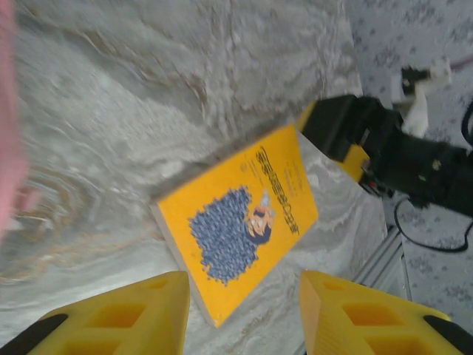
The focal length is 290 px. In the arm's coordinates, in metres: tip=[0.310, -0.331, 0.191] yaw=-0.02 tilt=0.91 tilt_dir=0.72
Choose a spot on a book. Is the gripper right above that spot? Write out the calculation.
Book: at (229, 225)
Going straight down, the gripper lands at: (86, 244)
Offset right in the image ≈ 0.130 m
Offset up in the image ≈ 0.012 m
Image right, in the arm's axes = (cos(yaw), sin(yaw)) = (cos(-0.02), sin(-0.02)) = (1.000, -0.020)
Image up, in the arm's axes = (-sin(yaw), cos(yaw)) = (0.020, 1.000)
Move = offset right × image right + offset up × image up = 0.130 × (1.000, -0.020) + 0.012 × (0.020, 1.000) = (0.130, 0.009) m
New position = tip + move = (0.310, -0.331) + (0.130, 0.009) = (0.440, -0.322) m
Length of the move = √(0.130² + 0.009²) = 0.130 m
Lined up (within 0.02 m)? 0.130 ≥ 0.02, so no
